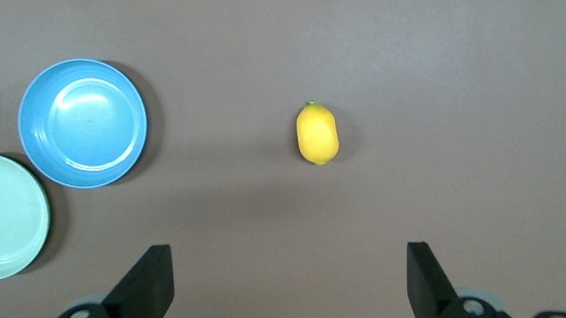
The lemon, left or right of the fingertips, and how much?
It comes to 1.3 centimeters to the right.
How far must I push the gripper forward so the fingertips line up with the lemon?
About 39.8 centimeters along the axis.
